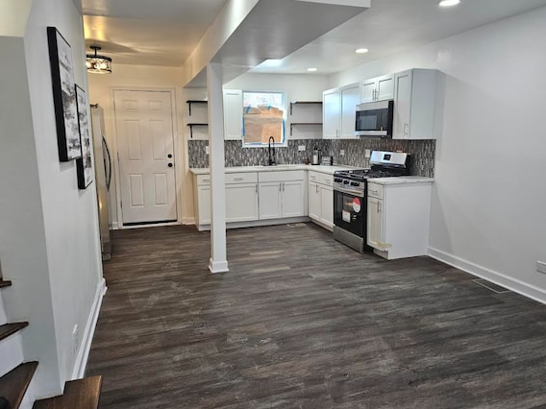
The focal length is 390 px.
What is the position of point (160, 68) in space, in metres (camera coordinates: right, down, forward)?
(-1.74, -2.10, 6.08)

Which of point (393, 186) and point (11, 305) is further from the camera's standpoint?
point (393, 186)

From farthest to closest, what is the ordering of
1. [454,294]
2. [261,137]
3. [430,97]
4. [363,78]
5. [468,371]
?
[261,137] → [363,78] → [430,97] → [454,294] → [468,371]

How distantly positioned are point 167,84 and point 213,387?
5034mm

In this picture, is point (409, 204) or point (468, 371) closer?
point (468, 371)

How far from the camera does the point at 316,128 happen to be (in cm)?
688

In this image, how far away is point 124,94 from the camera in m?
6.00

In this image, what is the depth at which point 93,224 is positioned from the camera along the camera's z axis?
340 centimetres

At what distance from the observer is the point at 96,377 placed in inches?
83.8

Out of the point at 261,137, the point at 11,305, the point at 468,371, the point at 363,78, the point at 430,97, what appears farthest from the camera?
the point at 261,137

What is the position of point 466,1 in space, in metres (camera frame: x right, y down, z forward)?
(1.50, -1.58, 2.97)

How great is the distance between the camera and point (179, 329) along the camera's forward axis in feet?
9.77

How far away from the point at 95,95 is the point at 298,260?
3.94 meters

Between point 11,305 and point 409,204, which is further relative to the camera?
point 409,204

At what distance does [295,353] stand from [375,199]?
239 centimetres

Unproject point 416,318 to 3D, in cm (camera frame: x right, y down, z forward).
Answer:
(113, 89, 306)

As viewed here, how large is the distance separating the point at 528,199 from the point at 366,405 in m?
2.45

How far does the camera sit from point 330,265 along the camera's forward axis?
4361mm

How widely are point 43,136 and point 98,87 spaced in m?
4.51

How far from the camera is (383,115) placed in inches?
183

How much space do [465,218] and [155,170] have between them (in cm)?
456

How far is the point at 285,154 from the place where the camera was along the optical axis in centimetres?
682

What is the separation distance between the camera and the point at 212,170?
4.05m
